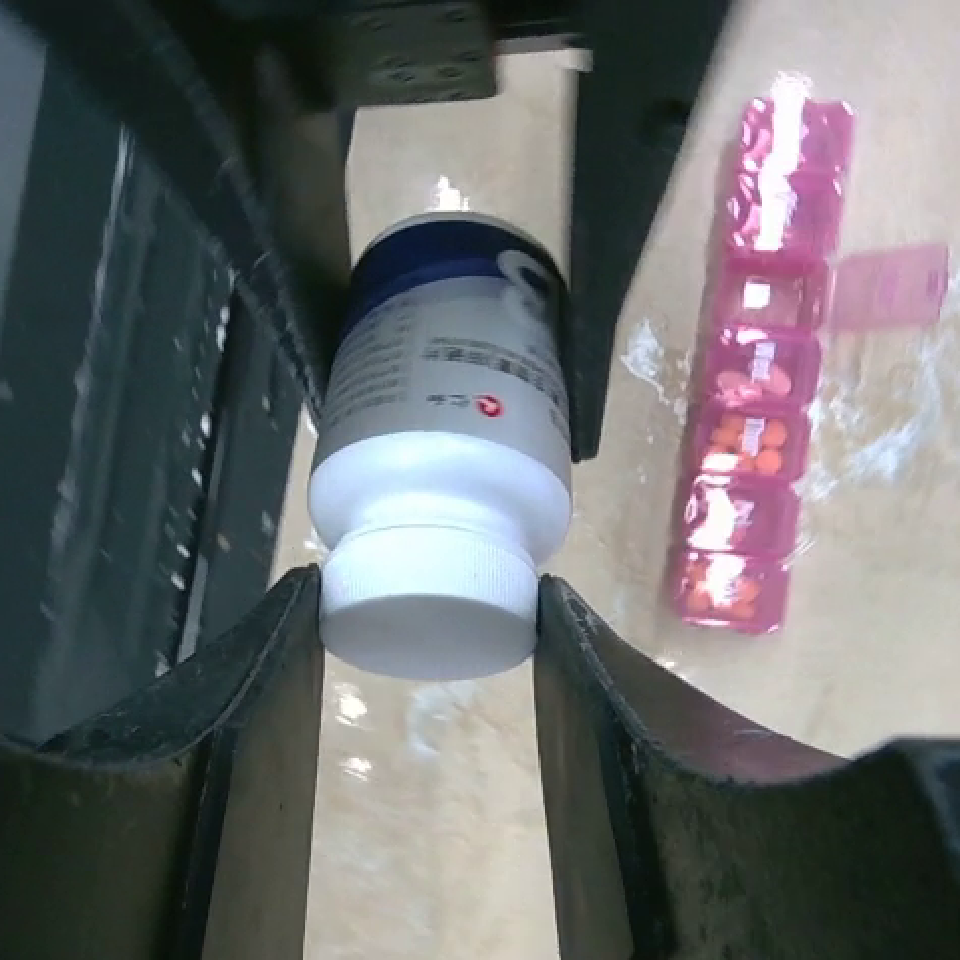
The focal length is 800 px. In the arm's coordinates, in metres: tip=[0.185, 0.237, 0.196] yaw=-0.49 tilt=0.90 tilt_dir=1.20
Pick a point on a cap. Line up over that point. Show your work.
Cap: pixel (428, 628)
Going straight down, the gripper lands at: (500, 545)
Error right in the picture ≈ 0.002 m
Error up in the picture ≈ -0.004 m
Picture right, in the arm's axes = (cos(yaw), sin(yaw)) = (cos(-0.49), sin(-0.49)) = (0.882, -0.471)
Picture up, in the arm's axes = (-sin(yaw), cos(yaw)) = (0.471, 0.882)
Move = error right · picture right + error up · picture up = 0.002 · (0.882, -0.471) + (-0.004) · (0.471, 0.882) = (0.000, -0.004) m
Target = tip + move = (0.185, 0.237) + (0.000, -0.004) = (0.185, 0.233) m
Distance to move = √(0.000² + (-0.004)²) = 0.004 m
Lined up before the move (within 0.02 m)? 0.004 < 0.02, so yes
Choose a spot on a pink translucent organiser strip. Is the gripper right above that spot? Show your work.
Pink translucent organiser strip: pixel (757, 386)
Going straight down, the gripper lands at: (500, 545)
Error right in the picture ≈ 0.098 m
Error up in the picture ≈ 0.061 m
Picture right, in the arm's axes = (cos(yaw), sin(yaw)) = (cos(-0.49), sin(-0.49)) = (0.882, -0.471)
Picture up, in the arm's axes = (-sin(yaw), cos(yaw)) = (0.471, 0.882)
Move = error right · picture right + error up · picture up = 0.098 · (0.882, -0.471) + 0.061 · (0.471, 0.882) = (0.115, 0.008) m
Target = tip + move = (0.185, 0.237) + (0.115, 0.008) = (0.300, 0.245) m
Distance to move = √(0.115² + 0.008²) = 0.115 m
Lined up (within 0.02 m)? 0.115 ≥ 0.02, so no
